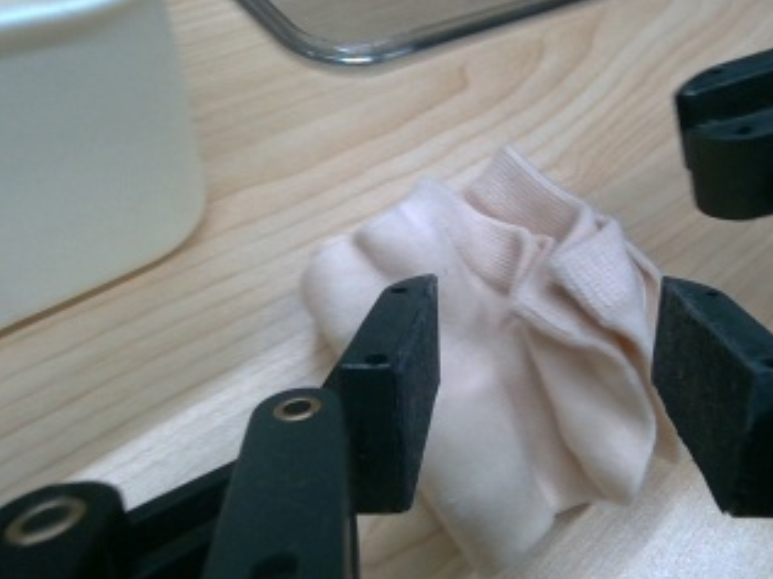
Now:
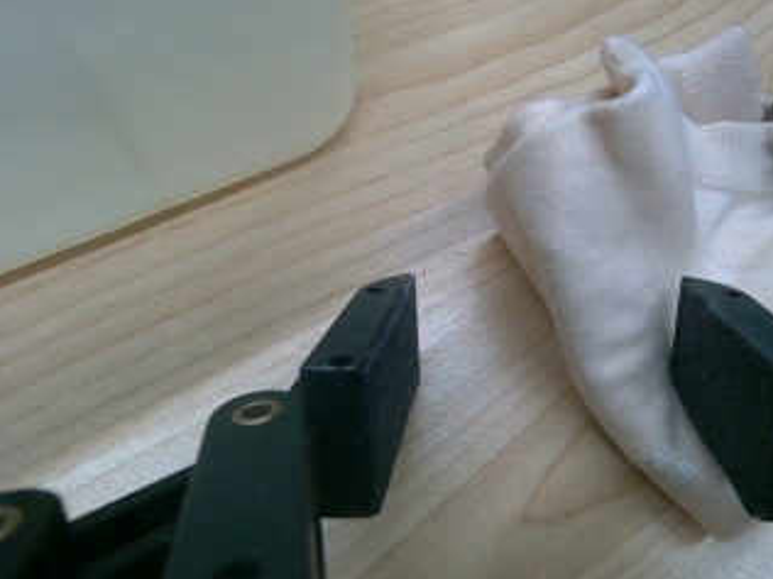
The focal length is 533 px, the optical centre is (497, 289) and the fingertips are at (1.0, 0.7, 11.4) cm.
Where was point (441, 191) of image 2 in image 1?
[288, 284]
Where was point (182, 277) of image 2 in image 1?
[39, 383]
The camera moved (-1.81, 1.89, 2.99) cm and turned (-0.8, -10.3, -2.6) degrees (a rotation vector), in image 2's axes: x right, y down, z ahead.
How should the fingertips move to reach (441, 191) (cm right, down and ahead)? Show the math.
Match in image 1: (288, 284)
Lens distortion: small
Without the rotation = (288, 284) rotated by (0.8, 10.3, 2.6) degrees = (393, 270)
Disparity in y = 270 − 191 = 79 px
Pixels from centre = 270 − 289 = -19 px
Depth = (focal length × move down − pixels from centre × move ahead) / disparity = (533 × 1.89 − (-19) × 2.99) / 79 = (1007.37 − (-56.81)) / 79 = 1064.18 / 79 = 13.5 cm
Right of the camera = (x − centre x) × depth / focal length = (441 − 497) × 13.5 / 533 = -1.4 cm
Down from the camera = (y − centre y) × depth / focal length = (191 − 289) × 13.5 / 533 = -2.5 cm
Offset = (right, down, depth) − fingertips = (-1.4, -2.5, 13.5) − (1.0, 0.7, 11.4) = (-2.4, -3.2, 2.1) cm
Between the fingers? no
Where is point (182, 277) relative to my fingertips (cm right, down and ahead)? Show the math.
Match in image 1: (39, 383)
Lens distortion: small
Without the rotation = (39, 383) rotated by (0.8, 10.3, 2.6) degrees = (182, 348)
Disparity in y = 348 − 277 = 71 px
Pixels from centre = 348 − 289 = 59 px
Depth = (focal length × move down − pixels from centre × move ahead) / disparity = (533 × 1.89 − 59 × 2.99) / 71 = (1007.37 − 176.41) / 71 = 830.96 / 71 = 11.7 cm
Right of the camera = (x − centre x) × depth / focal length = (182 − 497) × 11.7 / 533 = -6.9 cm
Down from the camera = (y − centre y) × depth / focal length = (277 − 289) × 11.7 / 533 = -0.3 cm
Offset = (right, down, depth) − fingertips = (-6.9, -0.3, 11.7) − (1.0, 0.7, 11.4) = (-7.9, -1.0, 0.3) cm
Between the fingers? no
